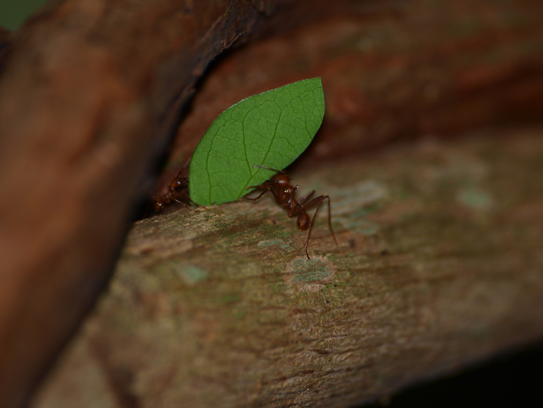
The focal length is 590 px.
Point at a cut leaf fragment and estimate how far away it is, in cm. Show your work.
Location: (255, 141)
Edges: (190, 193), (321, 87)
Apparent size = √((321 - 190)² + (193 - 87)²) = 169 px
Physical size ≈ 2.1 cm
Distance from the camera = focal length × physical size / apparent size = 590 × 2.1 / 169 = 7.3 cm
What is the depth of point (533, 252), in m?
0.090
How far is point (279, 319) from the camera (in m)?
0.064
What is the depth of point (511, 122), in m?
0.107
